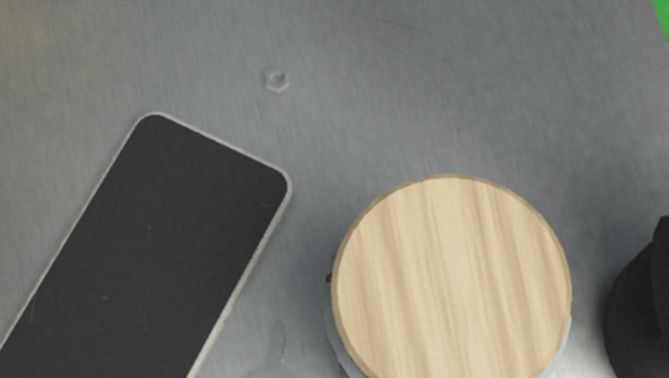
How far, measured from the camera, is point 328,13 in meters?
0.476

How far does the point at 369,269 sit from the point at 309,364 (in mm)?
130

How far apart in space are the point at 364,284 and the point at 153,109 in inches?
7.50

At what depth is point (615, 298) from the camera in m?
0.408

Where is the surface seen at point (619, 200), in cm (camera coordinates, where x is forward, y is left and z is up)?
(44.4, -12.4, -0.5)

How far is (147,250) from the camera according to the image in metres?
0.439

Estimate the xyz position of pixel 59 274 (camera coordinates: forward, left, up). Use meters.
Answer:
(0.437, 0.114, -0.035)

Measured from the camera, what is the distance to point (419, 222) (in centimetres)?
31.5

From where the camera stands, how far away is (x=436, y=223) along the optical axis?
315 millimetres

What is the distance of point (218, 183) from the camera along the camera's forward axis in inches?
17.55

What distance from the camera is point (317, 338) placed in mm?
433

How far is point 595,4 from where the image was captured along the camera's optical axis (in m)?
0.472

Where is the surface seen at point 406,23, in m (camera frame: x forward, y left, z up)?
(0.473, -0.033, 0.076)

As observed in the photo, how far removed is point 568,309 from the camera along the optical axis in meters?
0.307
